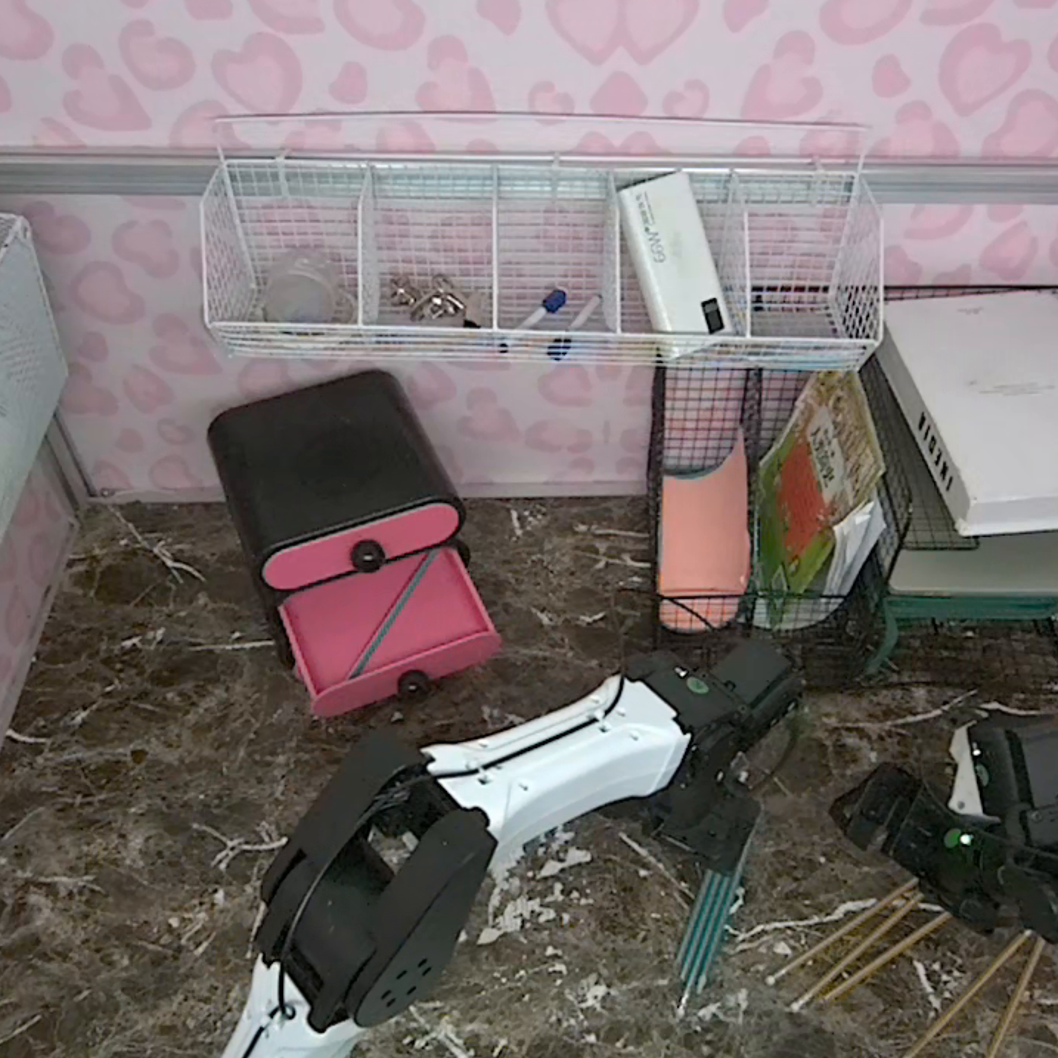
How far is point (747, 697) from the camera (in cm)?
76.5
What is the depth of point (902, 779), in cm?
82.4
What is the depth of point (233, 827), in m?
0.976
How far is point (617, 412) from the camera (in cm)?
118.0
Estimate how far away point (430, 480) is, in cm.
101.9
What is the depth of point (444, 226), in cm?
98.9
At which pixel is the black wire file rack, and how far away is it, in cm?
(781, 517), 111.0 cm
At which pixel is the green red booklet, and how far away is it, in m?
(824, 486), 1.034 m
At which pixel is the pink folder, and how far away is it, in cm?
(703, 527), 115.0 cm
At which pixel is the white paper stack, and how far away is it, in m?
(1032, 427), 0.937 m
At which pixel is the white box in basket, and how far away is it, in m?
(679, 270), 0.935 m
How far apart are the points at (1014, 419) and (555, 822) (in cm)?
57.8
